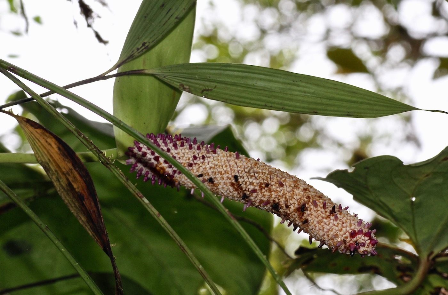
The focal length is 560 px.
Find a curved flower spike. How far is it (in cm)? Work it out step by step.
Location: (255, 189)
Endpoints: (135, 142), (377, 241)
Apparent size = √((377 - 135)² + (241 - 142)²) = 261 px
Physical size ≈ 11.5 cm
Distance from the camera = focal length · physical size / apparent size = 560 · 11.5 / 261 = 24.7 cm
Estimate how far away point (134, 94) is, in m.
0.272
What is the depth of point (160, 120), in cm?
28.3
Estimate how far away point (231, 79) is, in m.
0.244
